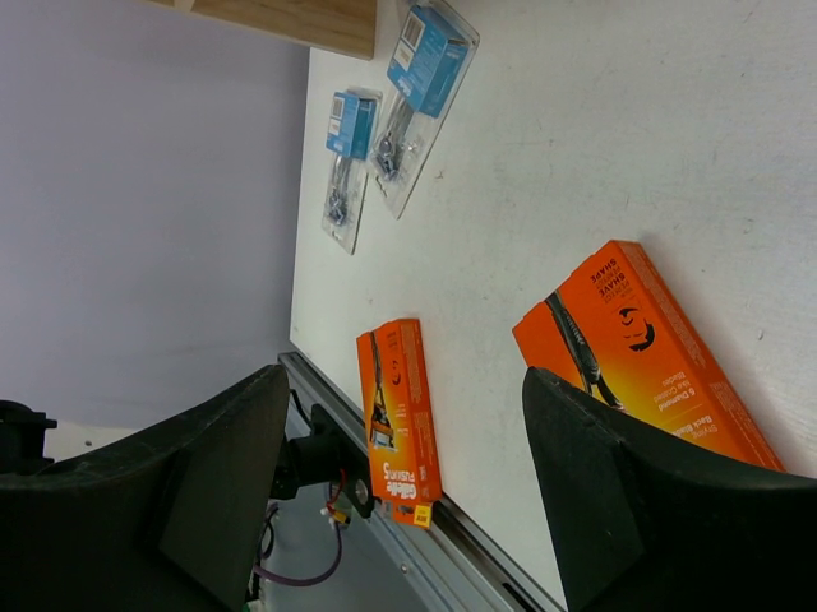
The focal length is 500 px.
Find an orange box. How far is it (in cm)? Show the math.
Location: (404, 464)
Edges: (386, 324), (411, 525)
Apparent size = sqrt((411 - 386)^2 + (525 - 324)^2) = 203 px
Physical size ≈ 19.8 cm
Distance = focal length * physical size / apparent size = 500 * 19.8 / 203 = 48.8 cm
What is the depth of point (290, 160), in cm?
83.2
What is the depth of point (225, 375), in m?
0.868
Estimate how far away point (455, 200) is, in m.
0.451
